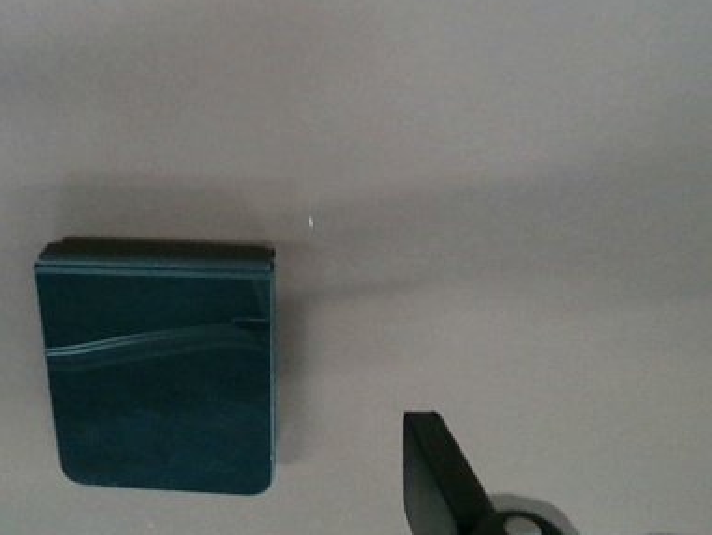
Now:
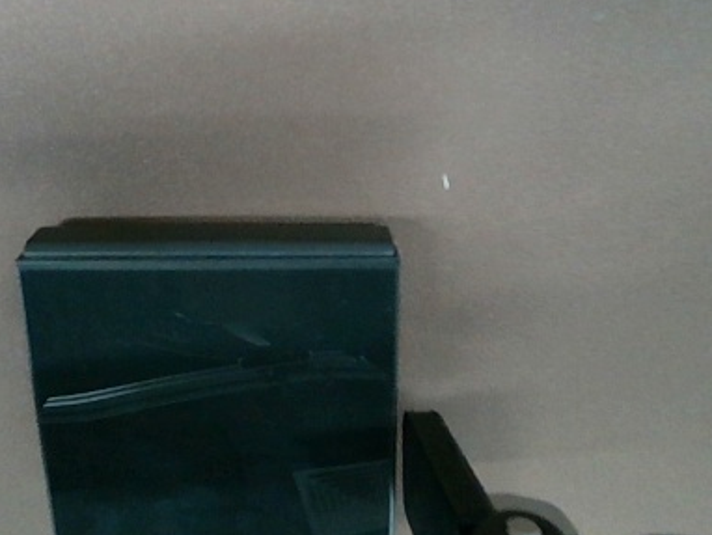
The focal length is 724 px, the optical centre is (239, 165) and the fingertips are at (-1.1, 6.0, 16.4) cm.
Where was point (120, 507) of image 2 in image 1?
[99, 424]
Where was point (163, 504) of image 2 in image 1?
[127, 422]
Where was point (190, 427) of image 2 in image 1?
[145, 374]
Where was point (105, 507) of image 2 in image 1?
[89, 423]
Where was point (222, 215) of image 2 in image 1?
[168, 238]
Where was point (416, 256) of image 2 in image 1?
[294, 267]
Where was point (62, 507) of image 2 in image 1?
[62, 423]
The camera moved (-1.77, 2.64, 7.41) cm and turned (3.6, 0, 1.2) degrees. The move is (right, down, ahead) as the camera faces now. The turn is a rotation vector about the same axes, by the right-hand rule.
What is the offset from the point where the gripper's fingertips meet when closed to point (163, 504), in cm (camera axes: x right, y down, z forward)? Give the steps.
In image 1: (127, 422)
Lens distortion: small
Corrected for the turn = (127, 422) rotated by (-3.6, 0, -1.2) degrees = (130, 477)
Parallax in x = 130 − 163 = -33 px
Pixels from centre = 130 − 239 = -109 px
Depth = (focal length × move right − pixels from centre × move ahead) ÷ parallax = (724 × (-1.77) − (-109) × 7.41) ÷ (-33) = (-1281.48 − (-807.69)) ÷ (-33) = -473.79 ÷ (-33) = 14.4 cm
Right of the camera = (x − centre x) × depth ÷ focal length = (163 − 239) × 14.4 ÷ 724 = -1.5 cm
Down from the camera = (y − centre y) × depth ÷ focal length = (504 − 165) × 14.4 ÷ 724 = 6.7 cm
Offset = (right, down, depth) − fingertips = (-1.5, 6.7, 14.4) − (-1.1, 6.0, 16.4) = (-0.4, 0.7, -2.0) cm
Would closing now pinch that exact spot? yes
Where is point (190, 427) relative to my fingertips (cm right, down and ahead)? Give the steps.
In image 1: (145, 374)
Lens distortion: small
Corrected for the turn = (145, 374) rotated by (-3.6, 0, -1.2) degrees = (148, 426)
Parallax in x = 148 − 190 = -42 px
Pixels from centre = 148 − 239 = -91 px
Depth = (focal length × move right − pixels from centre × move ahead) ÷ parallax = (724 × (-1.77) − (-91) × 7.41) ÷ (-42) = (-1281.48 − (-674.31)) ÷ (-42) = -607.17 ÷ (-42) = 14.5 cm
Right of the camera = (x − centre x) × depth ÷ focal length = (190 − 239) × 14.5 ÷ 724 = -1.0 cm
Down from the camera = (y − centre y) × depth ÷ focal length = (427 − 165) × 14.5 ÷ 724 = 5.2 cm
Offset = (right, down, depth) − fingertips = (-1.0, 5.2, 14.5) − (-1.1, 6.0, 16.4) = (0.1, -0.8, -1.9) cm
Would closing now pinch that exact spot? yes
